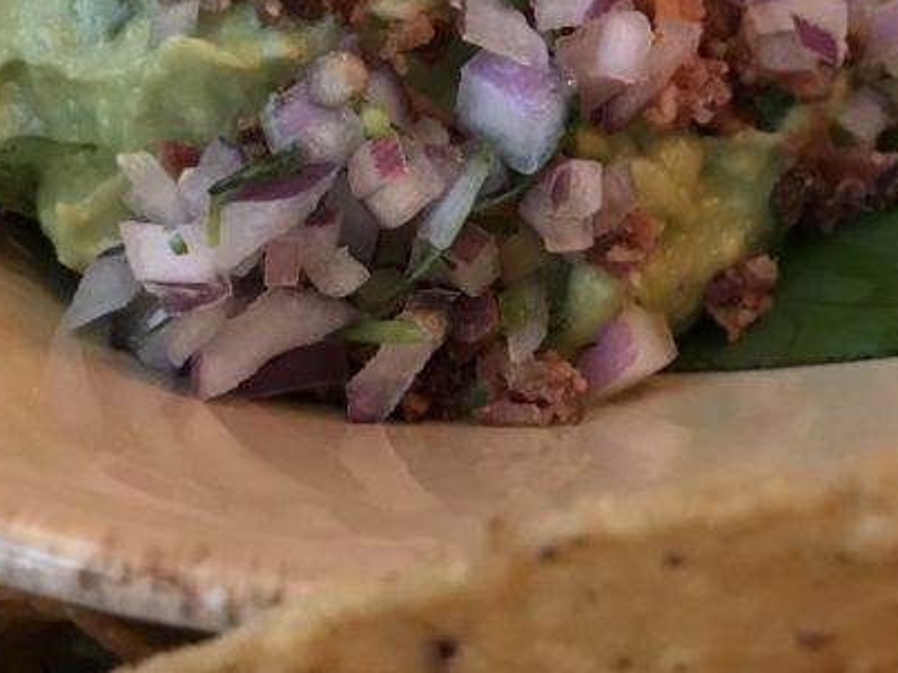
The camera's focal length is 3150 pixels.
In the real world, the longest dimension of the diced red onion located at (266, 337) is about 0.012 m.
